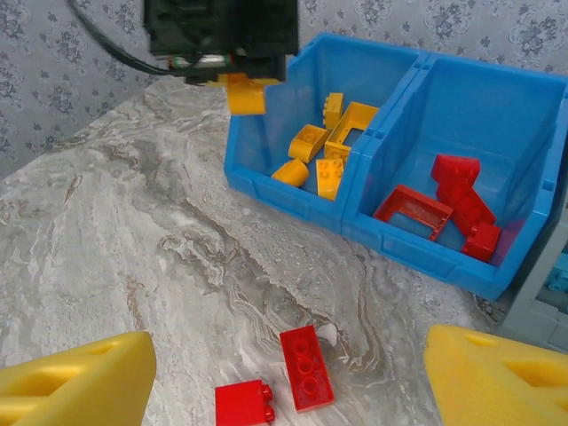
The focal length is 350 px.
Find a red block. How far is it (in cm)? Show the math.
Location: (311, 385)
Opposite edges: (296, 330), (316, 407)
Apparent size = sqrt((316 - 296)^2 + (407 - 330)^2) = 80 px
True size: about 6.3 cm
Depth = focal length * true size / apparent size = 350 * 6.3 / 80 = 27.6 cm
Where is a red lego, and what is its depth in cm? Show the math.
Location: (406, 201)
Opposite edges: (386, 200), (444, 227)
Apparent size = sqrt((444 - 386)^2 + (227 - 200)^2) = 64 px
True size: about 6.6 cm
Depth = focal length * true size / apparent size = 350 * 6.6 / 64 = 36.1 cm
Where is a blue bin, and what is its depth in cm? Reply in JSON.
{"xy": [501, 115], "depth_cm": 40.7}
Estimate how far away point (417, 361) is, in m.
0.305
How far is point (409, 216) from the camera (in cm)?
39.4
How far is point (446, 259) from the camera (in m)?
0.304
